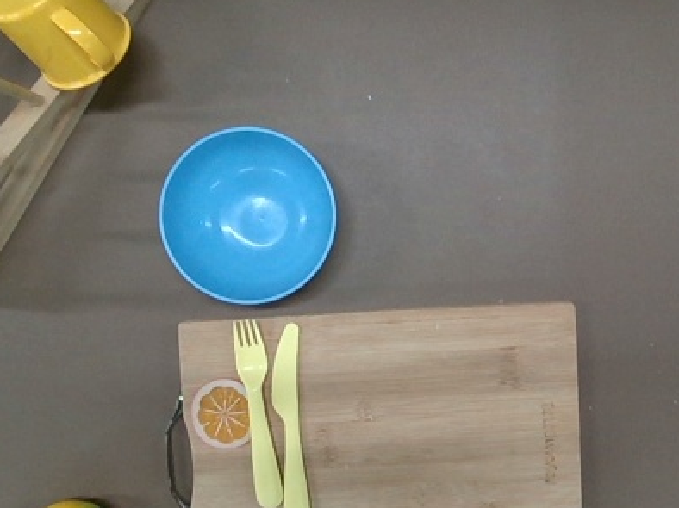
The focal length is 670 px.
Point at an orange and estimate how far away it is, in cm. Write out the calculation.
Location: (221, 421)
Edges: (221, 379), (221, 446)
Size in the image = 446 - 379 = 67 px
Actual size ≈ 5.6 cm
Depth = focal length · actual size / size in the image = 670 · 5.6 / 67 = 56.0 cm
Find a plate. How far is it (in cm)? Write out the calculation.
Location: (249, 198)
Edges: (159, 216), (335, 216)
Size in the image = 335 - 159 = 176 px
Actual size ≈ 13.6 cm
Depth = focal length · actual size / size in the image = 670 · 13.6 / 176 = 51.8 cm
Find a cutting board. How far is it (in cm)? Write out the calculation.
Location: (440, 414)
Edges: (194, 461), (578, 440)
Size in the image = √((578 - 194)² + (461 - 440)²) = 385 px
Actual size ≈ 32.1 cm
Depth = focal length · actual size / size in the image = 670 · 32.1 / 385 = 55.9 cm
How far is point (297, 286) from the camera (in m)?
0.519
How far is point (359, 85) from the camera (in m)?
0.561
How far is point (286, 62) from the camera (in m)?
0.559
